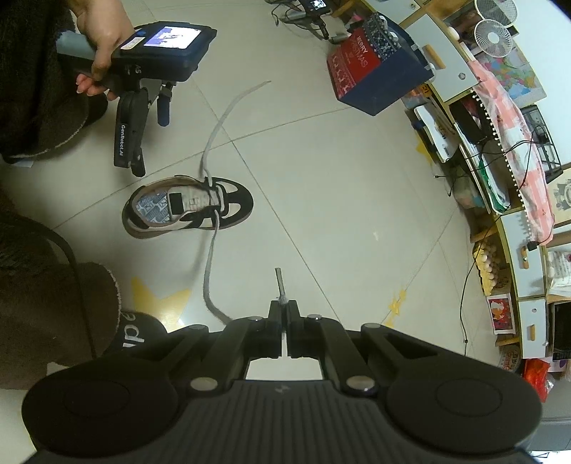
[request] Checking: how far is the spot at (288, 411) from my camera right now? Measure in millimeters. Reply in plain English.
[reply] From the lens, the spot at (288, 411) is about 46 mm away.
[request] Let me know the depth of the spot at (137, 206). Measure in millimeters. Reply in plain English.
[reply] Measured from the camera, the spot at (137, 206) is 385 mm away.
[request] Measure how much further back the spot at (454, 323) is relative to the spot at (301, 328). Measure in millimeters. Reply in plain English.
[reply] Relative to the camera, the spot at (454, 323) is deeper than the spot at (301, 328) by 776 mm.
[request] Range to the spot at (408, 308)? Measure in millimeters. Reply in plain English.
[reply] In camera coordinates, the spot at (408, 308) has a depth of 731 mm.
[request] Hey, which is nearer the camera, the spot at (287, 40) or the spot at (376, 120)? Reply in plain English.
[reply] Depth-wise, of the spot at (287, 40) and the spot at (376, 120), the nearer is the spot at (287, 40).
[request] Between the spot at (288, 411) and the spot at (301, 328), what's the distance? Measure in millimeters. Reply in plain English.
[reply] Taking depth into account, the spot at (288, 411) and the spot at (301, 328) are 53 mm apart.
